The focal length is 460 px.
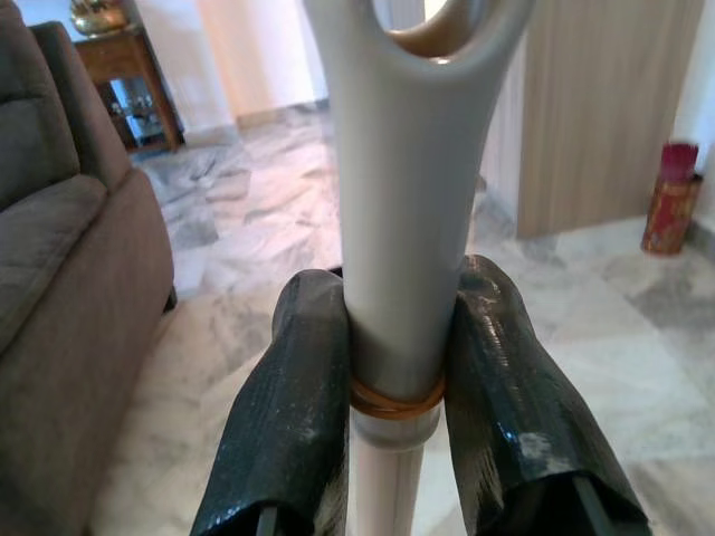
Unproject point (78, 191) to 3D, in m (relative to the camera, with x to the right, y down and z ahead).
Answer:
(-0.610, -0.159, 0.972)

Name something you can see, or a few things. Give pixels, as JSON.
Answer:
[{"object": "broom", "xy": [408, 201]}]

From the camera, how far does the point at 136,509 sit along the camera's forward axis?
0.916 meters

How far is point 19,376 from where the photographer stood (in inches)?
30.71

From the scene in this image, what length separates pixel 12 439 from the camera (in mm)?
774

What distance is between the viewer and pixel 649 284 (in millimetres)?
1209

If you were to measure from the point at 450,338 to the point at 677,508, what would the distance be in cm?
97.0

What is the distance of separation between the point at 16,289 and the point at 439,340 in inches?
36.79

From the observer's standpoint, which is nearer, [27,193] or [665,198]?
[27,193]

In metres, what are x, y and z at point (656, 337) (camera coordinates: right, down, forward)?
(0.679, 0.168, 1.059)

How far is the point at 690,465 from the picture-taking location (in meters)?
0.835

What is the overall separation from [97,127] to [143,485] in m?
0.831

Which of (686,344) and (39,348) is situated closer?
(39,348)

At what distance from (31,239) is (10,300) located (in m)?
0.125

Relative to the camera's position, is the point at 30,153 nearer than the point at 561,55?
Yes

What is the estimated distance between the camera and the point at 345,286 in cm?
8.0

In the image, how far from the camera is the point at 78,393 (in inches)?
33.09

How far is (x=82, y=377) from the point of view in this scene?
0.849m
